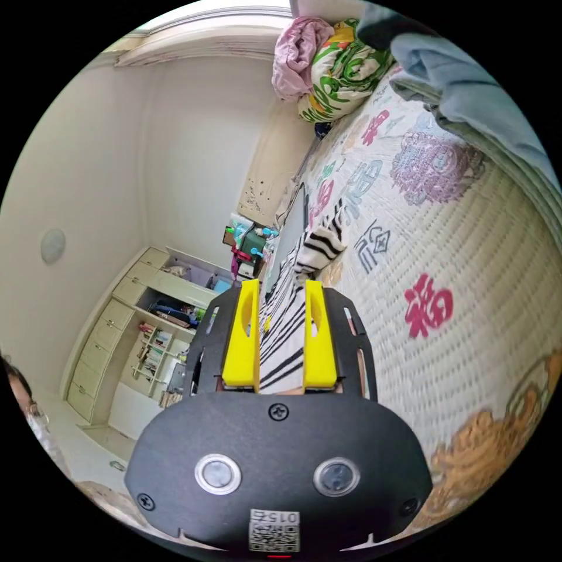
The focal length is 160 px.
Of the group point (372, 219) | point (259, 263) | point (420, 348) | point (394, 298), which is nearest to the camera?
point (420, 348)

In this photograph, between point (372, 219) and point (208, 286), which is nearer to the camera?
point (372, 219)

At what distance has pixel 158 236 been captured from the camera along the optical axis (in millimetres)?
2682

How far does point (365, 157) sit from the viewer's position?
0.284 meters

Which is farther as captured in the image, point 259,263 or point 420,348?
point 259,263

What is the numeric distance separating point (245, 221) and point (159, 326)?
7.675 ft

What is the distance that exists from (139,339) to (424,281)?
3748mm

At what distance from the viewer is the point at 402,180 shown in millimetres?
161

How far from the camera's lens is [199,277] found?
10.517 feet

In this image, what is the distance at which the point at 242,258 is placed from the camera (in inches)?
94.28

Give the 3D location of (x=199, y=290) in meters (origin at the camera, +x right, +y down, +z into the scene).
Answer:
(-1.467, 0.086, 2.881)

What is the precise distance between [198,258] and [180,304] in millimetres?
925

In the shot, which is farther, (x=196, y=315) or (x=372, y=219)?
(x=196, y=315)

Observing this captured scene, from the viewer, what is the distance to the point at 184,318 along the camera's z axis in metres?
2.543

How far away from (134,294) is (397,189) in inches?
137.25

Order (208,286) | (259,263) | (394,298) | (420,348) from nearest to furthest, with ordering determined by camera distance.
1. (420,348)
2. (394,298)
3. (259,263)
4. (208,286)

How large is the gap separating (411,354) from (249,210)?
2.374 meters

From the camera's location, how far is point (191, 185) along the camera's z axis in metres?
1.968

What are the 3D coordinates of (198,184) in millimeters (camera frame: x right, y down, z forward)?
(-1147, -1445, 1957)

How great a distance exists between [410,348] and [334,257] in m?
0.218

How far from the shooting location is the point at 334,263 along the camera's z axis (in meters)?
0.295

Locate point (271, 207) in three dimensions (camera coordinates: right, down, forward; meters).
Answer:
(-0.094, -1.020, 2.029)

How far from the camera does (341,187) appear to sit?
0.378 metres
